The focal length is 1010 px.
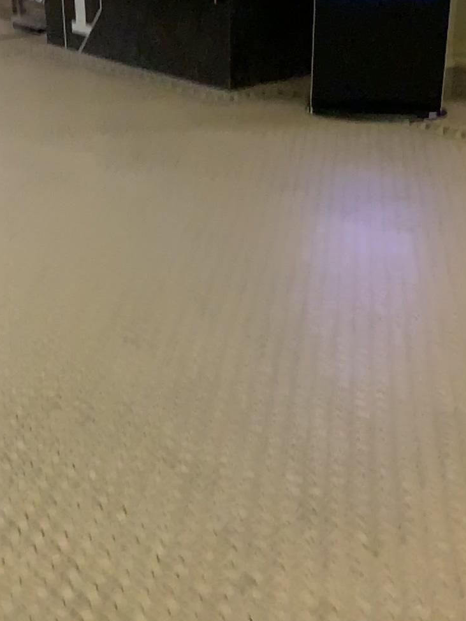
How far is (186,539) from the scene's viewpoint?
2.29 m

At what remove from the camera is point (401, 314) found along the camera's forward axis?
338 centimetres

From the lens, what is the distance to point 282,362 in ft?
10.1

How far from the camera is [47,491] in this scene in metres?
2.45

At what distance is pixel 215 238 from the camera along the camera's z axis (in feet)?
13.3

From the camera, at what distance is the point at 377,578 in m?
2.18

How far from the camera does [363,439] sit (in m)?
2.68

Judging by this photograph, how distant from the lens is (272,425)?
2.75 metres

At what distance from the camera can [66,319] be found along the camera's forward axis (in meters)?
3.34

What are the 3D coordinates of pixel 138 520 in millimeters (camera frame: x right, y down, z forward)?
(-220, 489, 2351)
